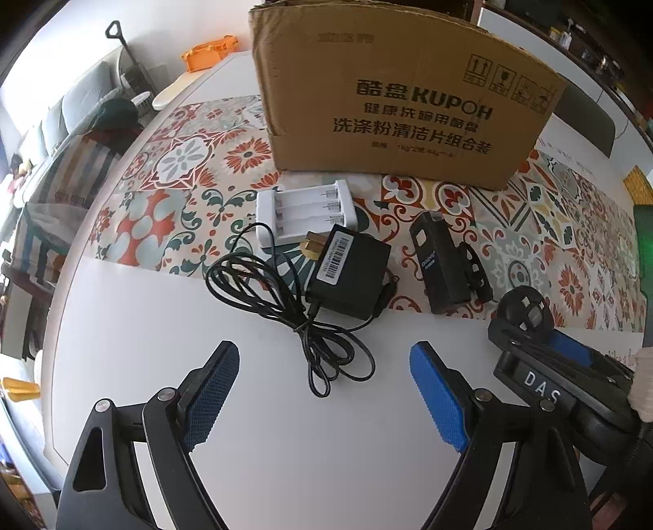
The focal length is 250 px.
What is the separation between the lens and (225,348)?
9.8 centimetres

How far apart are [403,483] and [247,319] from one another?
163mm

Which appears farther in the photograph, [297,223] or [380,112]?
[297,223]

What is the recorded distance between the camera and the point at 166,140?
262mm

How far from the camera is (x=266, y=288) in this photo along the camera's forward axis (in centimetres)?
17.7

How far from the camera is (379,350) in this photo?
0.524ft

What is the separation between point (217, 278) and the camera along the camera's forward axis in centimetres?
14.3

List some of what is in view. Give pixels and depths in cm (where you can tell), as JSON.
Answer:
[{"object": "white bench", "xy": [122, 318], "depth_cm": 17.0}, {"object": "grey sofa", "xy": [65, 110]}, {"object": "striped fabric", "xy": [82, 171]}, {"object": "orange crate", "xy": [208, 51]}]

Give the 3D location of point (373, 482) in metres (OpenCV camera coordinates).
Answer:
(0.033, 0.138, 0.125)

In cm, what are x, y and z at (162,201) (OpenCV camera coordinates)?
(-17.0, -8.0, 21.6)

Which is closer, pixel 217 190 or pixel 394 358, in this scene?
pixel 394 358

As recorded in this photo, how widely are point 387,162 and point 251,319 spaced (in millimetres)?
169

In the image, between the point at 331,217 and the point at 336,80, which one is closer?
the point at 336,80

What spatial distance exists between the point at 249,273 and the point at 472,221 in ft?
0.648

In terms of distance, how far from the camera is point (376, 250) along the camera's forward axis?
15.7 centimetres

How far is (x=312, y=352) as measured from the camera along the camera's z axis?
14.7cm

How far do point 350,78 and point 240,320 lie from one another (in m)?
0.182

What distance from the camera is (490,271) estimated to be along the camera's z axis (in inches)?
7.05
